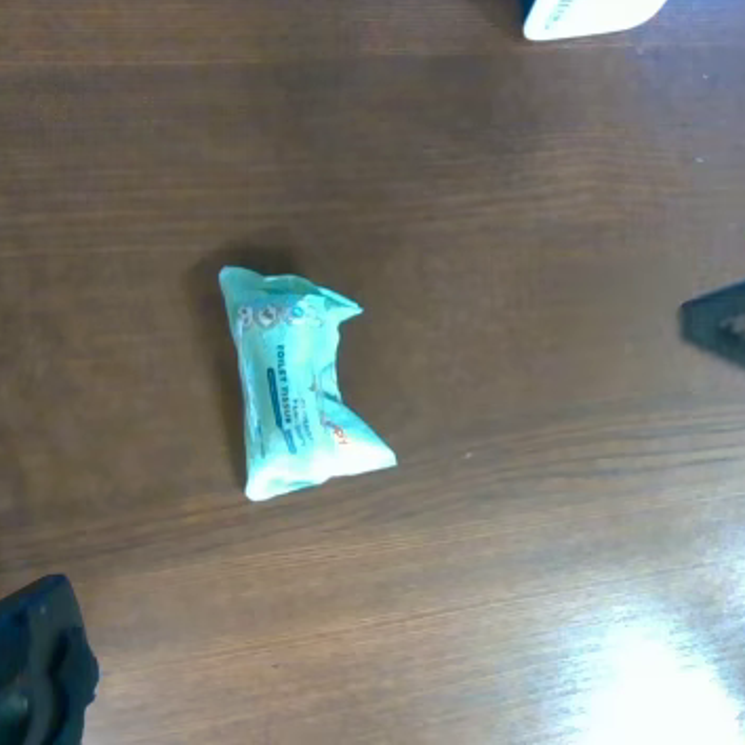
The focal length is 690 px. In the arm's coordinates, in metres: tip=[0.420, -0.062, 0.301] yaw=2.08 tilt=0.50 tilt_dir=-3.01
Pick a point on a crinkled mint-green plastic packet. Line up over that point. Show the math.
Crinkled mint-green plastic packet: at (312, 443)
Where the gripper would land: (321, 433)
Error right in the picture ≈ -0.005 m
Error up in the picture ≈ -0.004 m
Picture right, in the arm's axes = (cos(yaw), sin(yaw)) = (cos(2.08), sin(2.08)) = (-0.487, 0.873)
Picture up, in the arm's axes = (-sin(yaw), cos(yaw)) = (-0.873, -0.487)
Move = error right × picture right + error up × picture up = -0.005 × (-0.487, 0.873) + (-0.004) × (-0.873, -0.487) = (0.006, -0.002) m
Target = tip + move = (0.420, -0.062) + (0.006, -0.002) = (0.426, -0.064) m
Distance to move = √(0.006² + (-0.002)²) = 0.006 m
Lined up already (within 0.02 m)? 0.006 < 0.02, so yes
